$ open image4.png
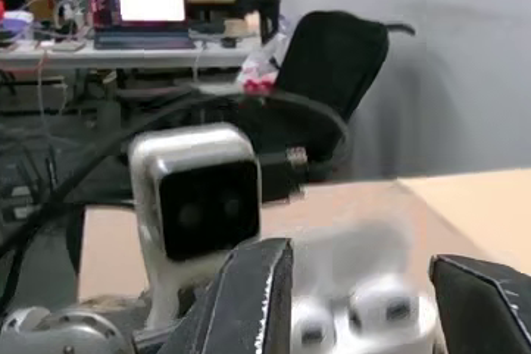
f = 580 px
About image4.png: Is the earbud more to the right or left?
right
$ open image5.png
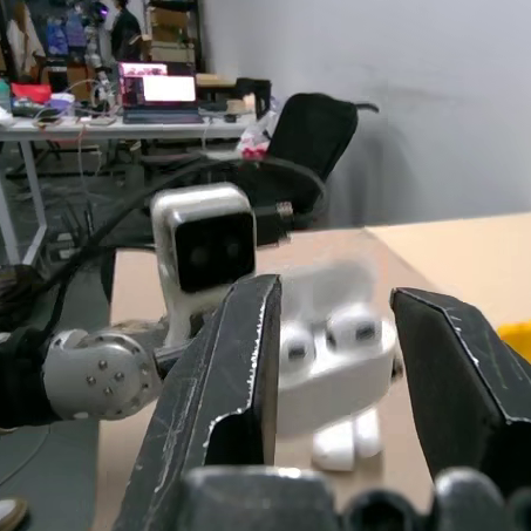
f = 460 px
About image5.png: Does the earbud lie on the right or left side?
right
